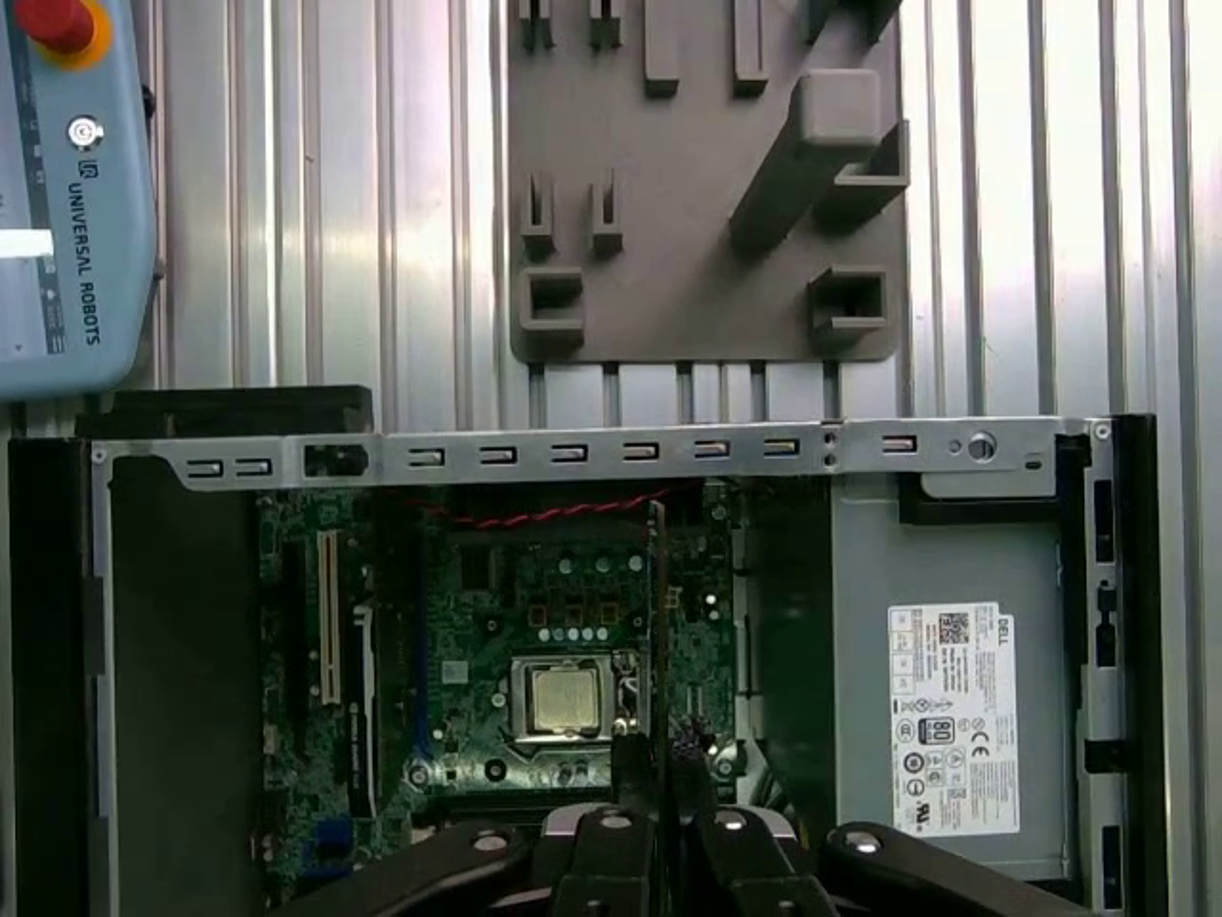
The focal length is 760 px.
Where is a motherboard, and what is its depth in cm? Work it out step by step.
Position in the image: (461, 654)
Opposite edges: (263, 698), (736, 689)
Size in pixels = √((736 − 263)² + (698 − 689)²) = 473 px
Actual size ≈ 24.3 cm
Distance from the camera = focal length × actual size / size in pixels = 760 × 24.3 / 473 = 39.0 cm
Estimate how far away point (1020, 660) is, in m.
0.250
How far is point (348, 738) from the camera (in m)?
0.318
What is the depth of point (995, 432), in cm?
23.8
